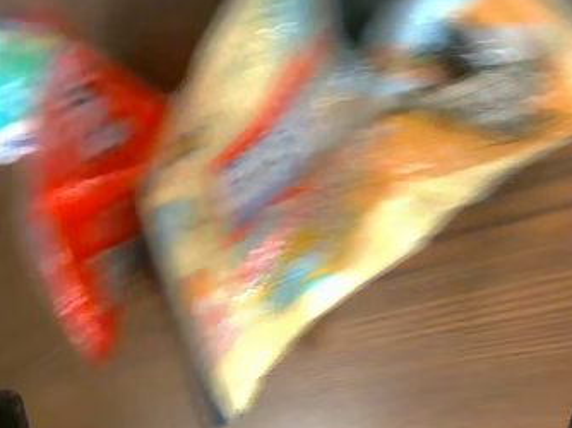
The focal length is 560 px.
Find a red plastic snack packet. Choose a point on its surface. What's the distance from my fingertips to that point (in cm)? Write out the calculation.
Where the fingertips would meet: at (293, 423), depth ≈ 9.5 cm
Red plastic snack packet: at (103, 110), depth ≈ 24.3 cm
Ahead = object depth − fingertip depth = 24.3 − 9.5 = 14.8 cm
Right of the fingertips ≈ -8.4 cm
Down from the fingertips ≈ -8.3 cm
Straight-line distance = √(ahead² + right² + down²) = √(14.8² + (-8.4)² + (-8.3)²) = 18.9 cm
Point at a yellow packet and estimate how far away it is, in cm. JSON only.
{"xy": [408, 64], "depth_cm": 12.5}
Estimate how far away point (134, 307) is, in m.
0.326
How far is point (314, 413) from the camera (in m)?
0.248
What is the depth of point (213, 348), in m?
0.226
